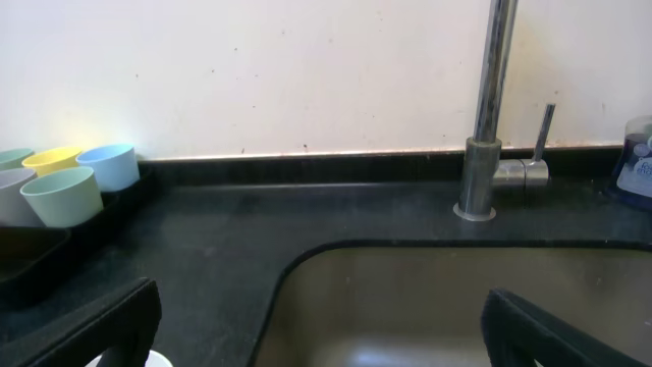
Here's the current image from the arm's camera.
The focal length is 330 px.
find the forward offset of the faucet from the fingertips along the gripper's axis
Use mm. No need to be exact. Write numbers in words. Answer: two hundred sixty-four millimetres
The faucet sideways from the fingers: how far in mm? No need to be exact. Write numbers in words. Answer: one hundred eighty millimetres right
